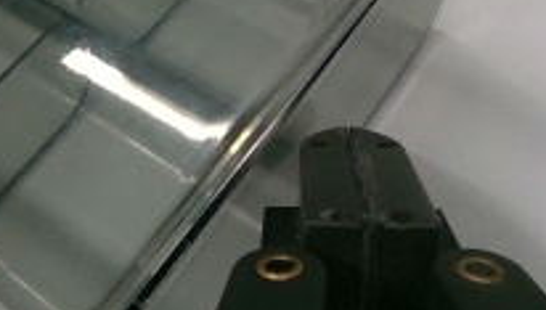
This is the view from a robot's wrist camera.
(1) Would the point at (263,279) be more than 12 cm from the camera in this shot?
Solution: No
